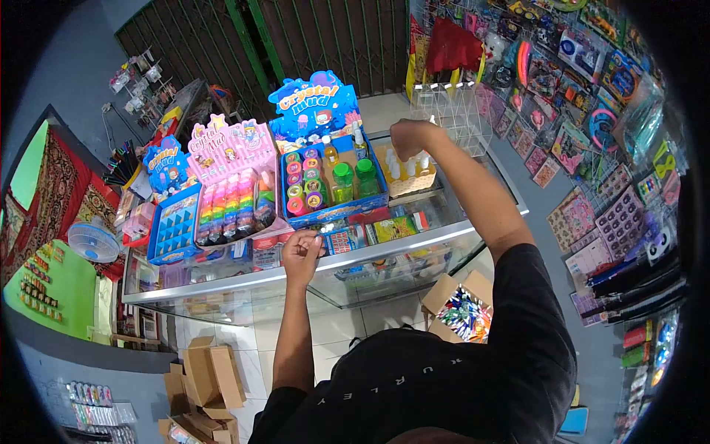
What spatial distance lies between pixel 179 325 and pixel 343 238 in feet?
6.305

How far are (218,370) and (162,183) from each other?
1225 millimetres

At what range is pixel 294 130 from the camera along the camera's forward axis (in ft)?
1.869

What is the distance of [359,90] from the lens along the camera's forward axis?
7.521ft

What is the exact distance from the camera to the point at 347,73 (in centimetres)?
202.5

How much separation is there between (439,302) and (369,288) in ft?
2.368

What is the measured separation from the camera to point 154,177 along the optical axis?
58.4 cm

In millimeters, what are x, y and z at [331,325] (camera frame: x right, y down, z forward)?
(-107, 649, 1379)

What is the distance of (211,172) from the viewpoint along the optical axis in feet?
1.962

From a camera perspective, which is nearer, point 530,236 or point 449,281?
point 530,236

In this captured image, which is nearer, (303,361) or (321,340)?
(303,361)

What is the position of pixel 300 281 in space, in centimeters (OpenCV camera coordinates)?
(-9.9, 11.6, 45.7)

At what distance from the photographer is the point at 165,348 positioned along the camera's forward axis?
1.394m

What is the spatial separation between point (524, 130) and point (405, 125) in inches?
48.06

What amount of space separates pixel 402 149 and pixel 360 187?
160 millimetres

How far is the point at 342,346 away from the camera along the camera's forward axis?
51.34 inches

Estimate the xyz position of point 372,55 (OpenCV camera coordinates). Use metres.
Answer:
(0.258, -1.770, 1.873)

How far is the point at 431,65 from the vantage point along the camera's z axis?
1.582 meters

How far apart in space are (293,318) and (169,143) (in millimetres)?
666

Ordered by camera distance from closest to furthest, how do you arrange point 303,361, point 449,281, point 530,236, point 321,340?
point 530,236
point 303,361
point 449,281
point 321,340

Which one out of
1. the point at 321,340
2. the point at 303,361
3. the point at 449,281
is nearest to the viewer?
the point at 303,361

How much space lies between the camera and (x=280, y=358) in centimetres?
39.1
